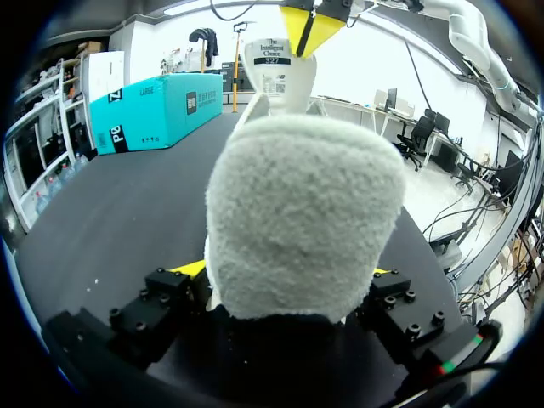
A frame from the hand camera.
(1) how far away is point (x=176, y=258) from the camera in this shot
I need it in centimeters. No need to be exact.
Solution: I'd say 13 centimeters.
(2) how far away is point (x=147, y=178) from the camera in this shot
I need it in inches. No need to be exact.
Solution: Somewhere near 9 inches.
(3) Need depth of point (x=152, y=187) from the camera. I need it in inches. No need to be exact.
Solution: It's 8 inches away.
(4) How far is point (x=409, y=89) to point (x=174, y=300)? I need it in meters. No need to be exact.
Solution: Around 4.19 meters, point to point.
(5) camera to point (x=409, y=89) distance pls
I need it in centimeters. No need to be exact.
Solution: 232 centimeters or so.
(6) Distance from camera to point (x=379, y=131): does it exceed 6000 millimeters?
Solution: no
